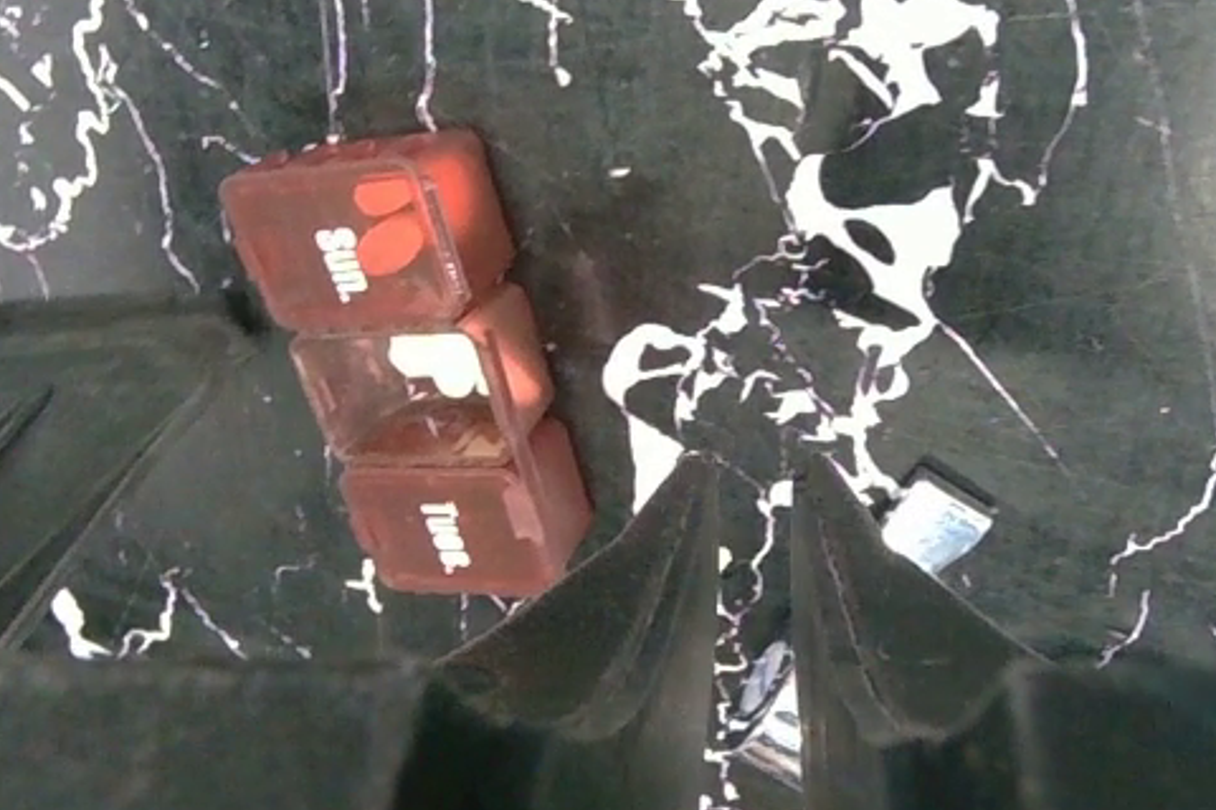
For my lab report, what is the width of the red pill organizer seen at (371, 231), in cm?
3.1
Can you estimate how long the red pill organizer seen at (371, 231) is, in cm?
4.4
